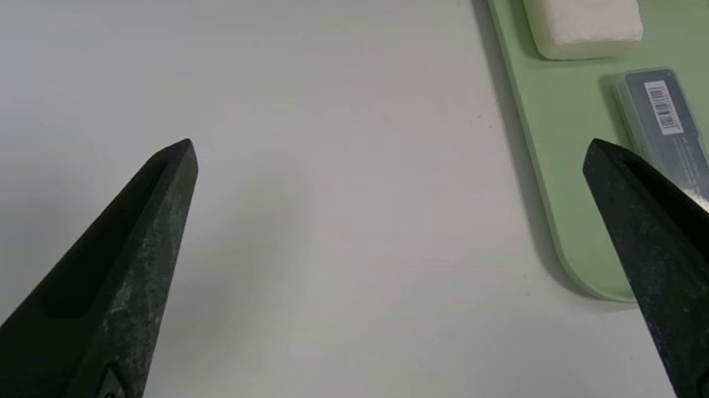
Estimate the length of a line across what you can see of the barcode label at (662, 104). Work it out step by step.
Real span ≈ 3.4 cm
Endpoints: (654, 81), (673, 134)
Span in the image = √((673 - 654)² + (134 - 81)²) = 56 px
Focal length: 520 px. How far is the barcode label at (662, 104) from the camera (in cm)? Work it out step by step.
Depth = focal length × real span / span in the image = 520 × 3.4 / 56 = 31.6 cm
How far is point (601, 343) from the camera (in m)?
0.274
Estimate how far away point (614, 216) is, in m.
0.112
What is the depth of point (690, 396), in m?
0.086
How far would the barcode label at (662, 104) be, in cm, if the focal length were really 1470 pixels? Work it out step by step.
Depth = focal length × real span / span in the image = 1470 × 3.4 / 56 = 89.2 cm
